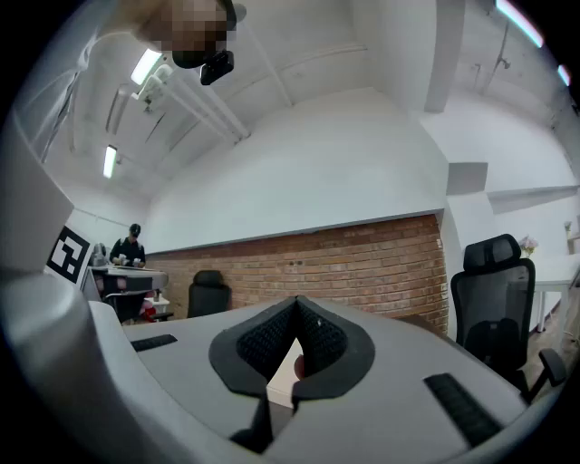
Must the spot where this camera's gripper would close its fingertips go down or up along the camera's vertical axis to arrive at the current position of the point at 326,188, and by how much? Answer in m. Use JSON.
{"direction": "up", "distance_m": 0.363}

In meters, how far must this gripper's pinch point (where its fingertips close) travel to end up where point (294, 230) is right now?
0.86

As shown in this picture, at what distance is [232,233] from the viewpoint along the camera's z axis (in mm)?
1196

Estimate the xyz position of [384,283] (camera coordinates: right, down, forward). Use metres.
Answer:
(0.588, 0.347, 0.780)

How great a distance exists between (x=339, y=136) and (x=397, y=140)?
486 mm

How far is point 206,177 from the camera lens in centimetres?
169.6

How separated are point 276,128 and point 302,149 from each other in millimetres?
585

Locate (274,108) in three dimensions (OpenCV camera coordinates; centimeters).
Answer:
(-29.3, -166.1, 147.3)

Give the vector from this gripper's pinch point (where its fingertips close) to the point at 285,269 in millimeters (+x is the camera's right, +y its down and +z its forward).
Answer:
(-79, 258, 960)

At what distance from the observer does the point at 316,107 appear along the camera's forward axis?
4.074 ft

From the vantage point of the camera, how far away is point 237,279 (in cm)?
121.7

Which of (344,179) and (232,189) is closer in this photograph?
(344,179)

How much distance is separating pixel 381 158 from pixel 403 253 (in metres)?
0.70

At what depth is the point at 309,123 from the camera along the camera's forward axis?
120.3 cm

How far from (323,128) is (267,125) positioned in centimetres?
78.7

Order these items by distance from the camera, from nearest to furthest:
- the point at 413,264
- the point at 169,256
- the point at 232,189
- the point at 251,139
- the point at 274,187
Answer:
the point at 413,264
the point at 274,187
the point at 232,189
the point at 251,139
the point at 169,256

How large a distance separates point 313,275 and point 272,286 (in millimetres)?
360

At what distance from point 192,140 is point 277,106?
5.069ft

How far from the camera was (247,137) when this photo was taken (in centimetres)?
155.3

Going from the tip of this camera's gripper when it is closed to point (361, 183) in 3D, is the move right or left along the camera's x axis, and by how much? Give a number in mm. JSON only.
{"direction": "right", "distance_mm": 457}

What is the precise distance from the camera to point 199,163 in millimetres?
1957

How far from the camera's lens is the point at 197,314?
1.05 meters

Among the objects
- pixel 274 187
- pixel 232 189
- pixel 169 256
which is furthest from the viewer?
pixel 169 256

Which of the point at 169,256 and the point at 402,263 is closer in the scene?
the point at 402,263

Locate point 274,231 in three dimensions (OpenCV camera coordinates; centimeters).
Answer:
(-16.4, 0.6, 102.8)

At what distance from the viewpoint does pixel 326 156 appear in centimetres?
102.0
